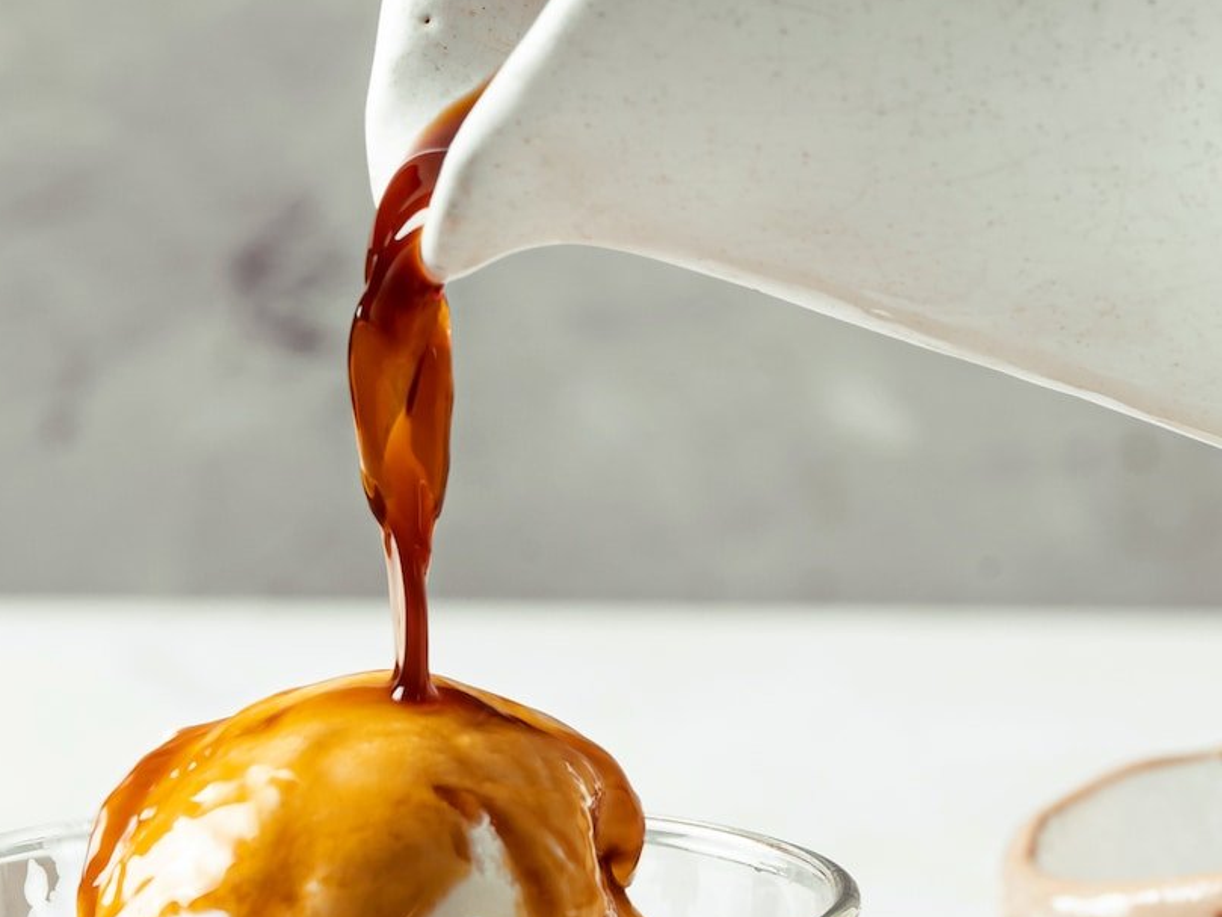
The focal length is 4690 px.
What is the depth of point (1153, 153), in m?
0.418
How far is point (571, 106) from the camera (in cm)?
40.2
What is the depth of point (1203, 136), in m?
0.419
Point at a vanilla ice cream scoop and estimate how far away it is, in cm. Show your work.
Location: (363, 845)
Edges: (88, 864), (642, 827)
Size in the image = √((642 - 88)² + (864 - 827)²) = 555 px
Actual size ≈ 5.2 cm
Depth = focal length · actual size / size in the image = 4690 · 5.2 / 555 = 43.9 cm
